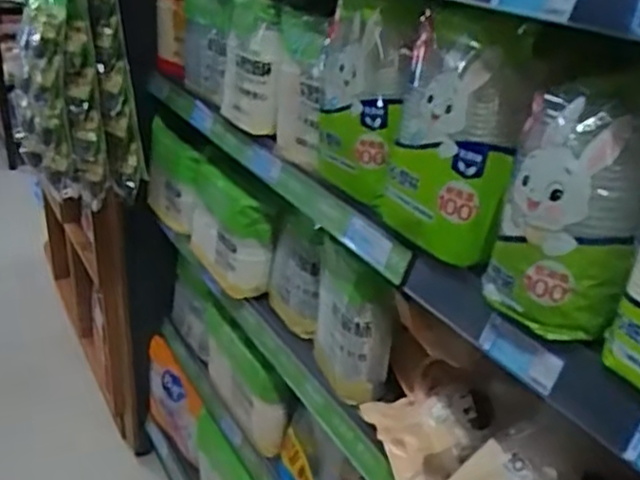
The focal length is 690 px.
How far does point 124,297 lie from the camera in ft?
5.319

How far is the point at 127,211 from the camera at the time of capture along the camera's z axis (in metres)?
1.401

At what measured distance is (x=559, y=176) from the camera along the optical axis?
54.1 cm

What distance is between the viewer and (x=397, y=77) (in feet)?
2.425

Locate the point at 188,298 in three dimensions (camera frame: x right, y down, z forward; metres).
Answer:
(-0.284, 0.126, 1.486)

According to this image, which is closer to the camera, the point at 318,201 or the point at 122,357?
the point at 318,201

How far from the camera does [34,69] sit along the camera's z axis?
1.241m

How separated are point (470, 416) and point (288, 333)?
40.2cm

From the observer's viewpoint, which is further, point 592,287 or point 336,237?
point 336,237

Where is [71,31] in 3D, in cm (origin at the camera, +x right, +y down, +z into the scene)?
(-43.3, -36.3, 120.1)

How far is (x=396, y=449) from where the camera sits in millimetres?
836

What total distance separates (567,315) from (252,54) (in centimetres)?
57.6

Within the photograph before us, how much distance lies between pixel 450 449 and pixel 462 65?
43.1cm

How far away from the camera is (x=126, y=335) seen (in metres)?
1.691

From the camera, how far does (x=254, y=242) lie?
43.69 inches

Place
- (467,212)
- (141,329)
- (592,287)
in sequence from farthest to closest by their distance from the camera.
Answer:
(141,329), (467,212), (592,287)

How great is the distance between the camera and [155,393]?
5.396 feet

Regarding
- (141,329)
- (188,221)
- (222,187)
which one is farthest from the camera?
(141,329)

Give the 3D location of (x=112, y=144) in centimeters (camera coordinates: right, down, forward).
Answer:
(-38.0, -17.4, 126.0)

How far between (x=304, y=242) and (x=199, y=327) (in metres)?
0.537

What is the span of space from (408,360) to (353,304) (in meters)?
0.111

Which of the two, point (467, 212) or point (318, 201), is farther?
point (318, 201)

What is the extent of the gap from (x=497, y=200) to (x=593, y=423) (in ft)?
0.684
